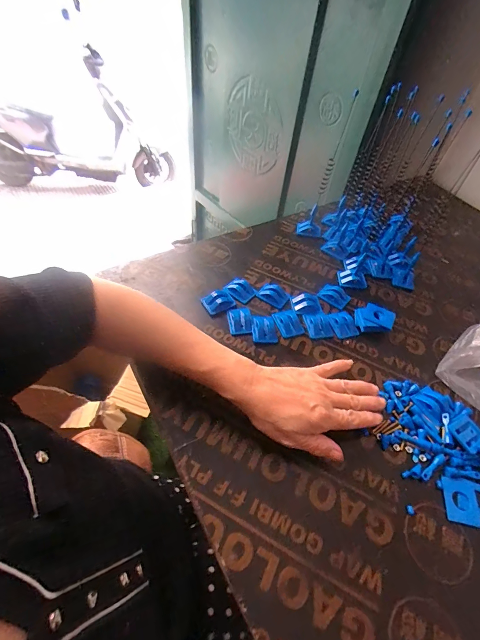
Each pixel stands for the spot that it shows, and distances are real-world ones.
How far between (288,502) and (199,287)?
0.312 m

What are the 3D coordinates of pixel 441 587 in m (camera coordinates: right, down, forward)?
(0.180, 0.239, 0.283)

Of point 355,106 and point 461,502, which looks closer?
point 461,502

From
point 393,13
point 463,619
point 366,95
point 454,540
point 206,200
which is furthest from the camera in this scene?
point 206,200

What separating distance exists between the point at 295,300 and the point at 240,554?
321mm

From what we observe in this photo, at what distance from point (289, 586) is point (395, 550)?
106mm

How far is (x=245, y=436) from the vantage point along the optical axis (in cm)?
35.6

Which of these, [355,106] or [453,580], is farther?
[355,106]

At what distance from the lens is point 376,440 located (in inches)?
14.19

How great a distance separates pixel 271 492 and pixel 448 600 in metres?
0.172

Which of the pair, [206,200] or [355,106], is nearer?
[355,106]

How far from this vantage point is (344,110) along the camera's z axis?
0.752m

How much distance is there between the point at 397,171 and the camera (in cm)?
56.7

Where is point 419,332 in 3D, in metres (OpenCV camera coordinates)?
(0.267, 0.019, 0.469)

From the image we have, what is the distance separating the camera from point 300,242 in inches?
23.02

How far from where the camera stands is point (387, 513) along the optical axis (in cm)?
31.7

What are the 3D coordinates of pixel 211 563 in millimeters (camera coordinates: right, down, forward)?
(-38, 326, 424)

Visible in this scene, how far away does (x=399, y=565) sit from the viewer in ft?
0.955

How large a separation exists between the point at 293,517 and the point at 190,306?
294mm

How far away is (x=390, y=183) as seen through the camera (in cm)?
57.5

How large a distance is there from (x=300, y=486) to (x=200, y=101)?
129.3cm

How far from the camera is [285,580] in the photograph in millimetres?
279

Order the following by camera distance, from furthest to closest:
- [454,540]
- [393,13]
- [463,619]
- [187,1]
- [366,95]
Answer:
[187,1]
[366,95]
[393,13]
[454,540]
[463,619]
